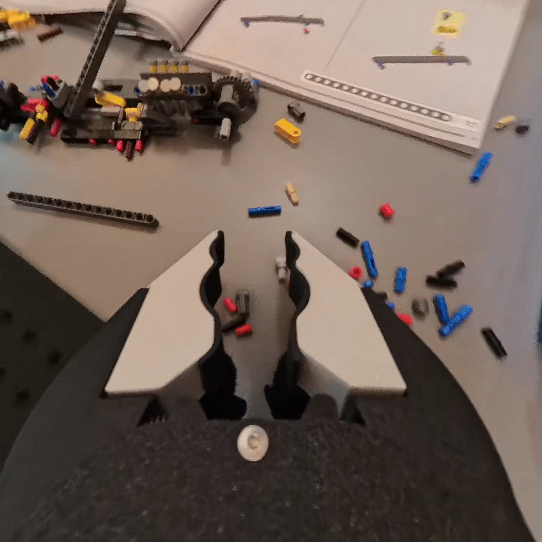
As seen in the photo, which lies farther from the camera: point [373, 34] or the loose pins seen at [400, 280]? Point [373, 34].
As seen in the photo, which lies farther from the camera: point [334, 119] or point [93, 482]? Point [334, 119].
As seen in the photo, which lies farther from the camera: point [7, 315] or point [162, 40]? Point [162, 40].
As seen in the photo, which lies farther from the camera: point [129, 356] or point [59, 42]? Point [59, 42].
For the log: distance between point [7, 315] and the loose pins seen at [400, 280]? About 24.3 cm.
